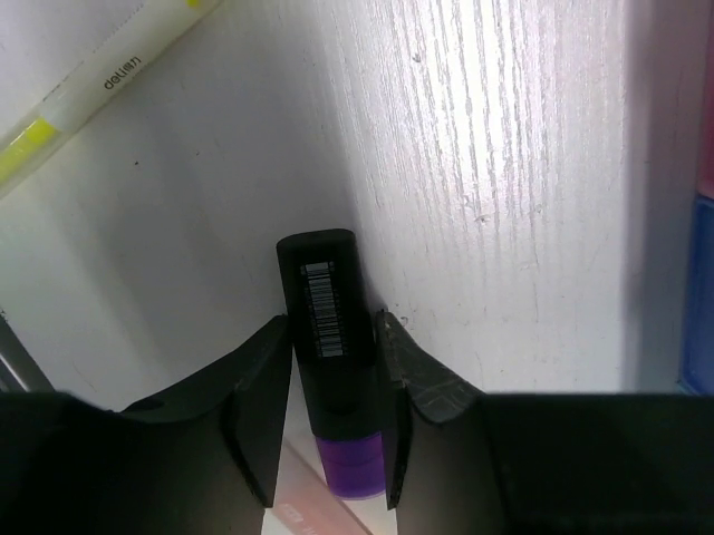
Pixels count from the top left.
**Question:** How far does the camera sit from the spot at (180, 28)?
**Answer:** 4.2 in.

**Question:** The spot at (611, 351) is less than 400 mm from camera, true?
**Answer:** Yes.

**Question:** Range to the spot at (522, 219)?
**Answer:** 5.2 in.

